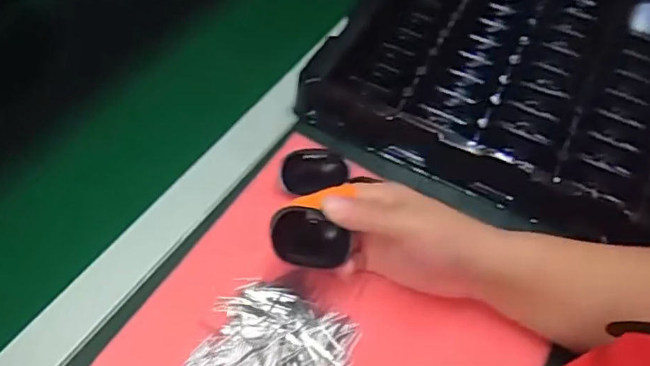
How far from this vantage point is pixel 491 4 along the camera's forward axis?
657mm

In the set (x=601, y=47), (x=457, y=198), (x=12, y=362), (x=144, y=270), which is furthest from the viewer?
(x=601, y=47)

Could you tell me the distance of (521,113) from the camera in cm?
51.9

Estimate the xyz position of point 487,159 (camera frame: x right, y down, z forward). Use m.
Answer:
(0.136, -0.019, 0.480)

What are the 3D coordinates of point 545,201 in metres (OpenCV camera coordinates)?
(0.178, 0.016, 0.463)

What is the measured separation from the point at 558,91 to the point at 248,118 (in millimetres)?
290

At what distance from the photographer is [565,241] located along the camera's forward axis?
1.320 ft

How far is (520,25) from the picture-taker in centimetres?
58.9

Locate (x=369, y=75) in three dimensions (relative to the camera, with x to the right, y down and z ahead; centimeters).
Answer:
(4.2, -10.2, 55.5)

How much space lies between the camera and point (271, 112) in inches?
20.97

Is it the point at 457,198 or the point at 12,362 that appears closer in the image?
the point at 12,362

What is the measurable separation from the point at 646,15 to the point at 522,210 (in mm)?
309

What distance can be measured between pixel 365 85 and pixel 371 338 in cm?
25.3

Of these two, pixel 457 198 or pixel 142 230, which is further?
pixel 457 198

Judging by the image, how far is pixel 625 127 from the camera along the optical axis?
0.520 meters

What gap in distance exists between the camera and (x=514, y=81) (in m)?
0.539

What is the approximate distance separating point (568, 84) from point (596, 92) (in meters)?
0.026

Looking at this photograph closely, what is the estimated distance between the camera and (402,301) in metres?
0.416

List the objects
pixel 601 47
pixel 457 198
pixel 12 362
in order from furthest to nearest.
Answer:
pixel 601 47
pixel 457 198
pixel 12 362

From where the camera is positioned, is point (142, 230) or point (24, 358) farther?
point (142, 230)

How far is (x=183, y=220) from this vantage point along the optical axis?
45.6cm

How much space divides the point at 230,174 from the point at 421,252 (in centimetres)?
19.3

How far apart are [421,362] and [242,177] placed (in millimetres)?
212
